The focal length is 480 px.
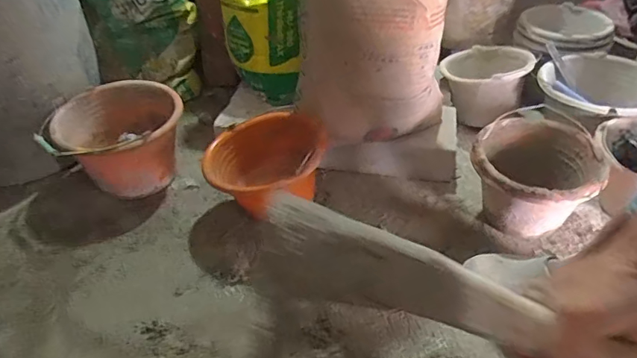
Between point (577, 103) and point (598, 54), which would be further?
point (598, 54)

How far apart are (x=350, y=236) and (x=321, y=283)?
0.115 ft

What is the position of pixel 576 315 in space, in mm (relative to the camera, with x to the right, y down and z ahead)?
(168, 89, 314)

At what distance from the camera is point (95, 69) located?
116.2 centimetres

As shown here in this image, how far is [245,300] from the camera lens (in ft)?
2.96

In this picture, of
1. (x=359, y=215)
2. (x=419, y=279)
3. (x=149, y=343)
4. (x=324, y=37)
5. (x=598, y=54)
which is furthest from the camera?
(x=598, y=54)

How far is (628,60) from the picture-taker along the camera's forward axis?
4.122 ft

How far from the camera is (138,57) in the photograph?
4.574ft

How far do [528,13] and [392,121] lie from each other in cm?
70.1

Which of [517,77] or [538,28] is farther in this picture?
[538,28]

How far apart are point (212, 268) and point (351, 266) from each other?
2.358ft

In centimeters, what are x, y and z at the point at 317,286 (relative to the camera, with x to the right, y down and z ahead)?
(-0.1, 6.9, 30.9)

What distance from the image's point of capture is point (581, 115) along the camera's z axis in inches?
42.76

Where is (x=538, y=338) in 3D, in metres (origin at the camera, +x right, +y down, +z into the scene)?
(0.148, 0.107, 0.324)

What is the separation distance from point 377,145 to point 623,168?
50.7 centimetres

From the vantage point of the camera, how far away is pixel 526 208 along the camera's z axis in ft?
2.98

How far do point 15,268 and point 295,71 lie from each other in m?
0.77

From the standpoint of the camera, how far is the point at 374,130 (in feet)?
3.52

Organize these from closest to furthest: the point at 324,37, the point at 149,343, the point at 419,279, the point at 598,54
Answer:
1. the point at 419,279
2. the point at 149,343
3. the point at 324,37
4. the point at 598,54

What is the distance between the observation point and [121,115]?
1.18 metres

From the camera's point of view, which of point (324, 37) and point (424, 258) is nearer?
point (424, 258)

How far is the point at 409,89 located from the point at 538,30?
2.038 feet

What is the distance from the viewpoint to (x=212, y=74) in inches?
59.79
